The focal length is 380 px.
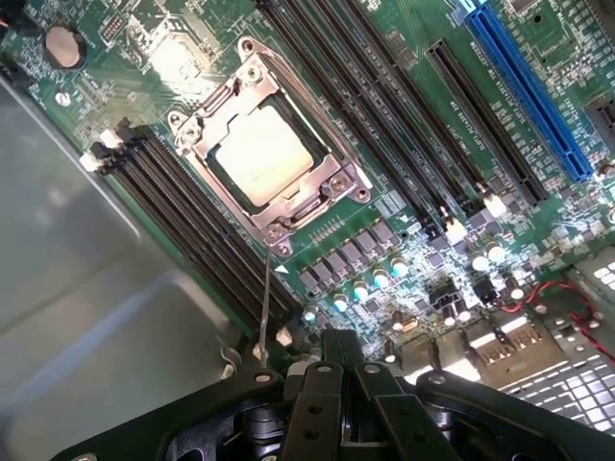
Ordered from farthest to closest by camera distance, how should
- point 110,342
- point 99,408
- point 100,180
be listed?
1. point 100,180
2. point 110,342
3. point 99,408

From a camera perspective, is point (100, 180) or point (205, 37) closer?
point (205, 37)

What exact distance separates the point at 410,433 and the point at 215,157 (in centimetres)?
16.8

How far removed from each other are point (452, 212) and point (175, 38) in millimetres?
165

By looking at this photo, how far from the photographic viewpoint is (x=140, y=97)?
0.206 m

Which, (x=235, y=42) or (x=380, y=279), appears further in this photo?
(x=380, y=279)

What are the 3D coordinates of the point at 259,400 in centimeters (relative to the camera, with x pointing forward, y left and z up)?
(9.6, 1.2, -4.2)

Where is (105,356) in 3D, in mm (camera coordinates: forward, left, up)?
(172, 92, -56)

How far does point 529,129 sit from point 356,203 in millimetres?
89

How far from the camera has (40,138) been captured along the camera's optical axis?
0.210 metres

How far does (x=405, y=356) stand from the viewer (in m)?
0.218

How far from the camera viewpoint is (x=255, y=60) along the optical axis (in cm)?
18.3

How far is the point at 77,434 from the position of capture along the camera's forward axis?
146 millimetres

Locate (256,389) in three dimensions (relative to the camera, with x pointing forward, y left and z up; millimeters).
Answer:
(97, 13, -40)

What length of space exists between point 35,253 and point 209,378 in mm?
110

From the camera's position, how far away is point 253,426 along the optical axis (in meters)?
0.097

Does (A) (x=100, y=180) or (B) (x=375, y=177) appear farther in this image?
(A) (x=100, y=180)

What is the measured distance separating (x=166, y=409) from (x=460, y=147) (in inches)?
6.43

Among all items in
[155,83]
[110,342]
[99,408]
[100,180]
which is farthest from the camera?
[100,180]

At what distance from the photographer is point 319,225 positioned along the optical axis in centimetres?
21.1

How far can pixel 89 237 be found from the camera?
20.0 cm

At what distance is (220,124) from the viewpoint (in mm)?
195

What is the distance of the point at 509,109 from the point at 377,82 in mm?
63
